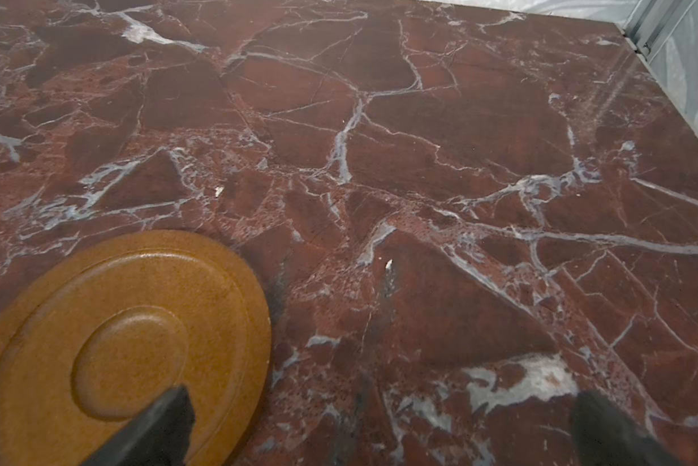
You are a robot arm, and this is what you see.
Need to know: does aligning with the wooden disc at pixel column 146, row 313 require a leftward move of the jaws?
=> Yes.
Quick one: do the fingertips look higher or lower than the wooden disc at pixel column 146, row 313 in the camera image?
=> Lower.
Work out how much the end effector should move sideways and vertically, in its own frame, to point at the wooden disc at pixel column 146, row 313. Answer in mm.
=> Left: 95 mm, down: 31 mm.
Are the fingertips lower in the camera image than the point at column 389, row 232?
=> Yes.
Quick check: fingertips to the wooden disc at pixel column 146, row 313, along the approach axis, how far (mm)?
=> 62 mm.
